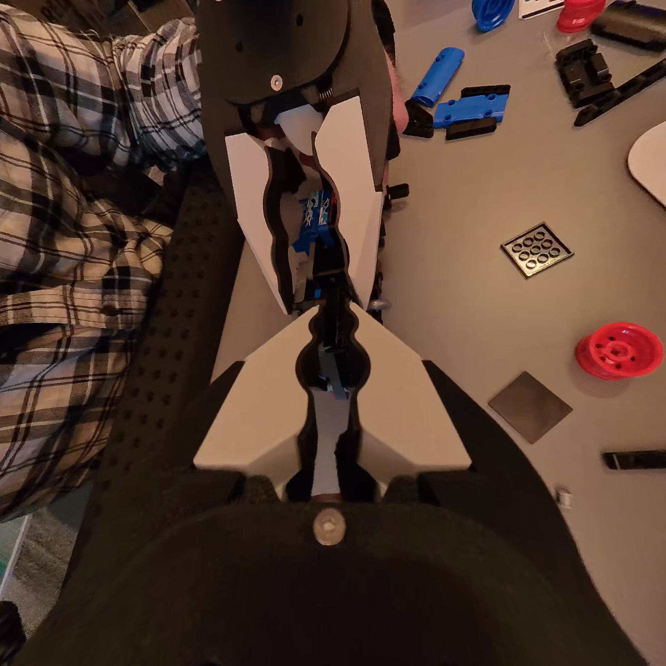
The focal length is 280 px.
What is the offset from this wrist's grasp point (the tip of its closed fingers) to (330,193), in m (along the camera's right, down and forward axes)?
(-0.003, -0.087, 0.051)

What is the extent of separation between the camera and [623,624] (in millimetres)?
141

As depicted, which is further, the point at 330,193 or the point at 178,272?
the point at 178,272

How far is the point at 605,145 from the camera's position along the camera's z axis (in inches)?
8.01

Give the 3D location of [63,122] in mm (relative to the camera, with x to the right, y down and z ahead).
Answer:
(-262, -205, 272)

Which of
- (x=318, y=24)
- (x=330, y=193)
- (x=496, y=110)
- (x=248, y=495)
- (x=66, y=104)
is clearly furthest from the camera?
(x=66, y=104)

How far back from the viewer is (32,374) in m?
0.219

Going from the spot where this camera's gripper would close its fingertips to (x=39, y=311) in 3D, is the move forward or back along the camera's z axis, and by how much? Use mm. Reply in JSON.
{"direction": "forward", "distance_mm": 70}

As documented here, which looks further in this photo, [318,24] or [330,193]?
[330,193]

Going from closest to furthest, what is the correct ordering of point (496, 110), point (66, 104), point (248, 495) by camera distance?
point (248, 495), point (496, 110), point (66, 104)

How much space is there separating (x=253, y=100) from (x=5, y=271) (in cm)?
23.8

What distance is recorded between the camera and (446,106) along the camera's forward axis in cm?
25.2

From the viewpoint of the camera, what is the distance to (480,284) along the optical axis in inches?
8.26

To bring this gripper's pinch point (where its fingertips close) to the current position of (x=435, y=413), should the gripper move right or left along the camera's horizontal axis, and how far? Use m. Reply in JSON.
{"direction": "right", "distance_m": 0.027}

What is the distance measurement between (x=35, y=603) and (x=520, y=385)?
82.77 inches

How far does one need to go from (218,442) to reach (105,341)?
0.273 metres

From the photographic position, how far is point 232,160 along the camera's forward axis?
0.501 ft

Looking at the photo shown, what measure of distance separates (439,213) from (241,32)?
17.5cm

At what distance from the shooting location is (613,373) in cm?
15.4

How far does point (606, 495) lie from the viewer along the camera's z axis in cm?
15.6

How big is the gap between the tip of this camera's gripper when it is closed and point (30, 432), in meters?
0.260

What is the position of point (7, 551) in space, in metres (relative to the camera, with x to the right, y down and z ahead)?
(-1.611, 1.078, 1.381)

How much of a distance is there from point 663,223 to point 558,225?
0.055 metres

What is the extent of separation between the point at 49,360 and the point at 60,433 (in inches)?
2.68

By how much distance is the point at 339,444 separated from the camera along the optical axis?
21.4 centimetres

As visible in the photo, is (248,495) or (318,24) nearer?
(248,495)

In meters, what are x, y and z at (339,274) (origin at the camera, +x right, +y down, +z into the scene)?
(0.004, -0.039, 0.185)
